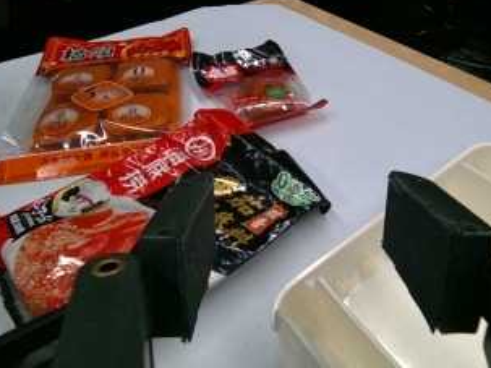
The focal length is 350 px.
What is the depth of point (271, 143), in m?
0.347
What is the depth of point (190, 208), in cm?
8.0
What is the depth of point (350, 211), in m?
0.287
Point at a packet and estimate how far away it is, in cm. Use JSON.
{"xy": [99, 104], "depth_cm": 35.6}
